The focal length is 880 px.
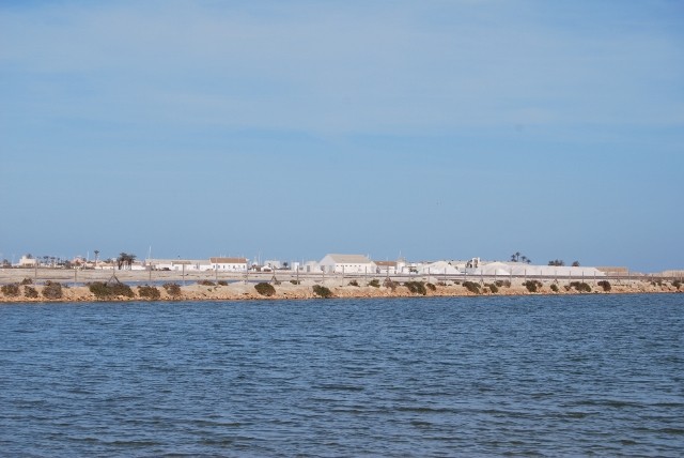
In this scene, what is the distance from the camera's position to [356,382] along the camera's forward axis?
26.3 meters

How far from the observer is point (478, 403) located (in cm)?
2242

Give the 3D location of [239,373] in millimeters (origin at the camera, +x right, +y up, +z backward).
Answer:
(-3282, -4656, -28188)

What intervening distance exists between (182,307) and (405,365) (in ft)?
129

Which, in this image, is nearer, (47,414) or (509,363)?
(47,414)

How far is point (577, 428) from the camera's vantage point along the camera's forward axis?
762 inches

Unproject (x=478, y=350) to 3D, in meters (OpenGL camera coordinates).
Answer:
(5.81, -5.17, -37.38)

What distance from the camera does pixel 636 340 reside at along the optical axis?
43656mm

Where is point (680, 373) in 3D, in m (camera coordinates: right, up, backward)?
(11.38, -4.87, -29.50)

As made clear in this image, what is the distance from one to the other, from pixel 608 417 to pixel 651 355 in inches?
647

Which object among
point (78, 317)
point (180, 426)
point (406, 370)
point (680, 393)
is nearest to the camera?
point (180, 426)

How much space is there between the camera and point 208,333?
43.9 meters

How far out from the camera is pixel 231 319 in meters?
55.2

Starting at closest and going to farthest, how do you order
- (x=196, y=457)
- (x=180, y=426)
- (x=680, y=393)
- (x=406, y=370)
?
(x=196, y=457)
(x=180, y=426)
(x=680, y=393)
(x=406, y=370)

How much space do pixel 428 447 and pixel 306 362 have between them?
589 inches

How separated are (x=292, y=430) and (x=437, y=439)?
3.14m

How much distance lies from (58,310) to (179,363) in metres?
30.7

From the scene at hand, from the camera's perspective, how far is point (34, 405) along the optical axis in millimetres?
21453

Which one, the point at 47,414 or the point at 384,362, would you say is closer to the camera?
the point at 47,414

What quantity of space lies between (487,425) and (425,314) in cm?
4575

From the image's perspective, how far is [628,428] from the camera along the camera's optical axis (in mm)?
19500

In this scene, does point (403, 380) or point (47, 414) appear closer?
point (47, 414)

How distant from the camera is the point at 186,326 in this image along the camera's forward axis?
48.2 m
